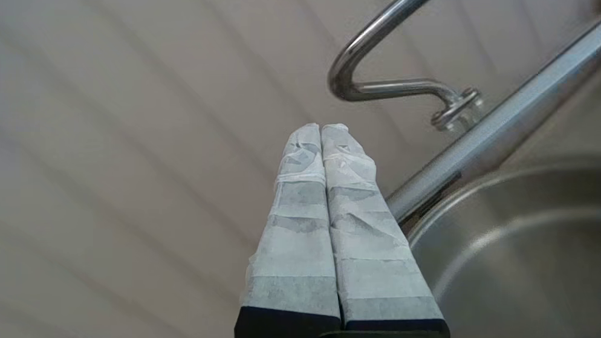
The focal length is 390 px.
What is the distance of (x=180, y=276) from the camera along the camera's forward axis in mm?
444

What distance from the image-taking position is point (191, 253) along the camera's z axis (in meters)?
0.439

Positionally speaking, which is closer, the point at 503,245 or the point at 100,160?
the point at 100,160

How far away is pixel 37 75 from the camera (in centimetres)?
32.3

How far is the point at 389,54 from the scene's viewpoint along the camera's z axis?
43.2 cm

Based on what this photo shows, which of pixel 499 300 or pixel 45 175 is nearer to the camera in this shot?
pixel 45 175

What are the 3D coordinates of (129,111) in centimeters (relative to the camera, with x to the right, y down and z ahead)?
(-16.0, -5.4, 36.0)

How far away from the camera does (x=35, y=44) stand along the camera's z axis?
0.315 m

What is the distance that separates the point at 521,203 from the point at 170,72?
0.394 meters

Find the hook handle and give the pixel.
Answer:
[395, 17]

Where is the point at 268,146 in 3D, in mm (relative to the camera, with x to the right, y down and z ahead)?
(-35, -25, 422)

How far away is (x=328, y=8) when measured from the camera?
389 millimetres

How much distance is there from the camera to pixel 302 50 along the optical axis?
0.396 metres

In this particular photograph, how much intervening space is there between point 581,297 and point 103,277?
49.0 centimetres

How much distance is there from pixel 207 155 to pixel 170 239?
10.2cm

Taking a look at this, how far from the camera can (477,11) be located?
45.2 cm

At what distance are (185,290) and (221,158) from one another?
0.167 m
